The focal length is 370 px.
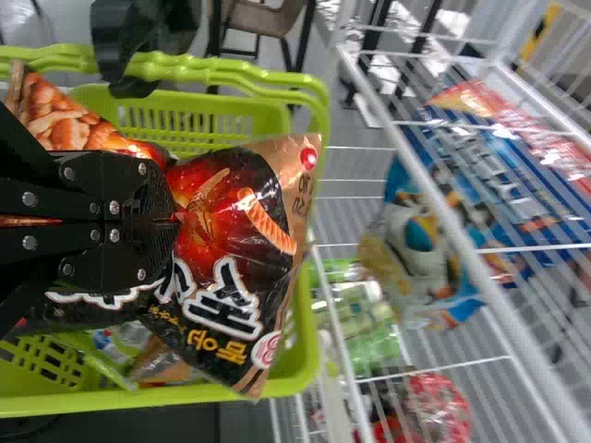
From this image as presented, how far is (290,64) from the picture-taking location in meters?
2.068

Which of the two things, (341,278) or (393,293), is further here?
(341,278)

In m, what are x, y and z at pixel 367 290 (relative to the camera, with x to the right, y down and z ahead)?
(0.150, 0.156, 0.799)

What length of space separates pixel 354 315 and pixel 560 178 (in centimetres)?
46.1

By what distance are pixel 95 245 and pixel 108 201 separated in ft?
0.054

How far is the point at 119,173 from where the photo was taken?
13.1 cm

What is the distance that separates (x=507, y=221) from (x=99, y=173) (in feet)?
1.319

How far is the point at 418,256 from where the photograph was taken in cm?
47.7

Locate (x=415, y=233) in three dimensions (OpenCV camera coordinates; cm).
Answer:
(15.4, 1.8, 48.6)

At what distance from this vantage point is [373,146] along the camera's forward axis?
2.042 meters

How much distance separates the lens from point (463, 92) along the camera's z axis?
494mm

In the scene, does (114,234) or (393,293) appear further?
(393,293)

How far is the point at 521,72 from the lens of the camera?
1888mm

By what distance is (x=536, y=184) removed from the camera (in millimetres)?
403

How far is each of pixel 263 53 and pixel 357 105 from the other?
74.4cm

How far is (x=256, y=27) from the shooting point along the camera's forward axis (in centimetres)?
167.2

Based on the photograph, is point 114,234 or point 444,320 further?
point 444,320

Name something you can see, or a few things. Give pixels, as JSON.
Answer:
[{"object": "glossy black-and-brown snack bag", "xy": [217, 208]}, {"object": "lime-green plastic basket", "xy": [93, 404]}]
